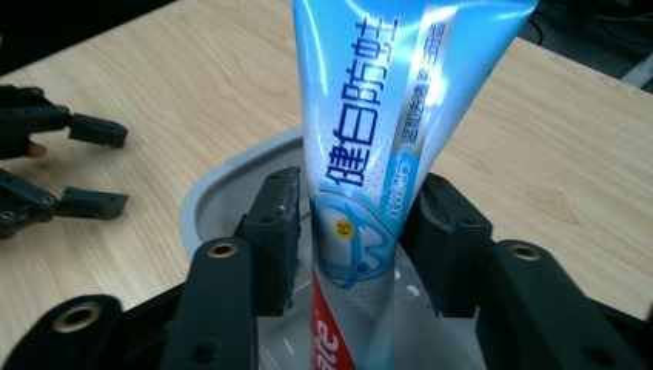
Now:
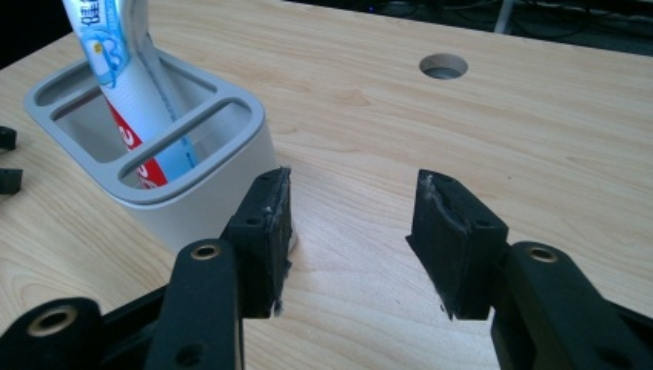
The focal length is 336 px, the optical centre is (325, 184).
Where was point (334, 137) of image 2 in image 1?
hidden
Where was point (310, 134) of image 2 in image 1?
hidden
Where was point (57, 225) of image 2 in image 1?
[160, 285]
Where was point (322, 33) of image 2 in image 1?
[508, 78]
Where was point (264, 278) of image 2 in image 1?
on the gripper
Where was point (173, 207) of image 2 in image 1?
out of view
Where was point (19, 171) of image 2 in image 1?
[124, 198]
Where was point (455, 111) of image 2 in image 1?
out of view
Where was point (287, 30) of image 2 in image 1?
hidden
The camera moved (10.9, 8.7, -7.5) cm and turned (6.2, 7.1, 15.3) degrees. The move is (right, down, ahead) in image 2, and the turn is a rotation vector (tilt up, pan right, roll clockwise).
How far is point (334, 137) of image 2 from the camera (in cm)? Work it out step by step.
Same point in image 1: hidden, so can't triangulate
Estimated depth ≈ 30.3 cm
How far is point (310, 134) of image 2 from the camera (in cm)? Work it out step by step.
Same point in image 1: hidden, so can't triangulate
Estimated depth ≈ 31.0 cm
